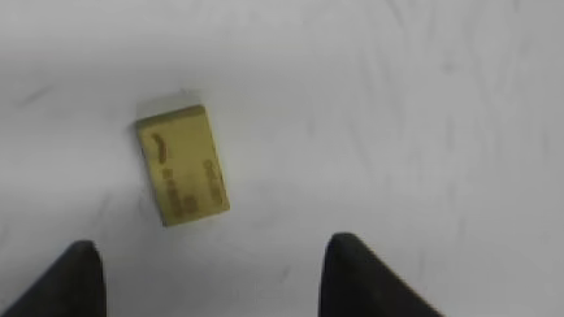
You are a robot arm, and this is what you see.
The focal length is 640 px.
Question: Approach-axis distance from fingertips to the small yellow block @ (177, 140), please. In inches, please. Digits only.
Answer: 2.8

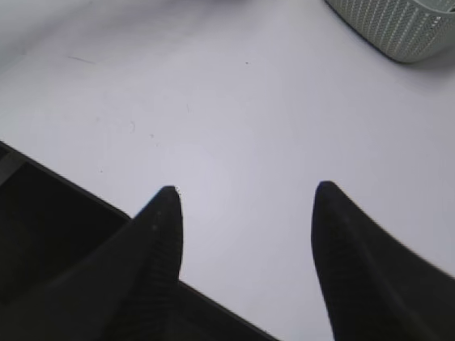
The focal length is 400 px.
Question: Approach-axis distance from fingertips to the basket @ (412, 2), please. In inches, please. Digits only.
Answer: 13.2

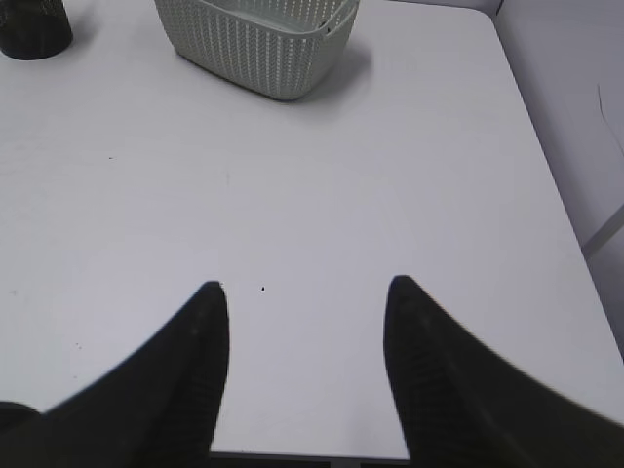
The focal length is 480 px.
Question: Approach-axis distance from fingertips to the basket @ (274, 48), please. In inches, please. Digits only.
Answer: 15.1

